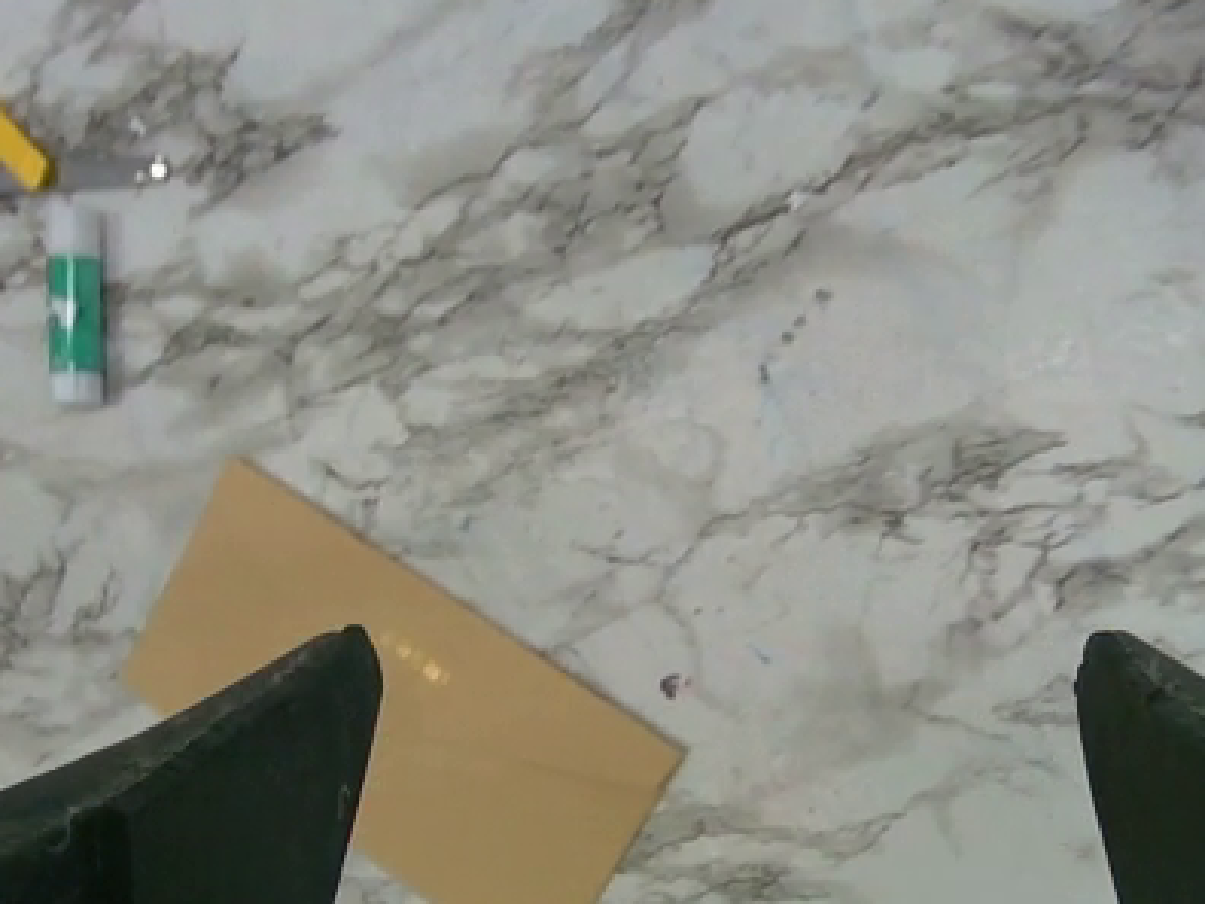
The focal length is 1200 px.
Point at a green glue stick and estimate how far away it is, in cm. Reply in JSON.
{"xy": [74, 229], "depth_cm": 48.4}
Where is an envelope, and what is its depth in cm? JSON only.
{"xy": [512, 789], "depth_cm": 46.1}
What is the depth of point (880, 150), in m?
0.434
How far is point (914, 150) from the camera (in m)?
0.432
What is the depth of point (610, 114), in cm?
45.3
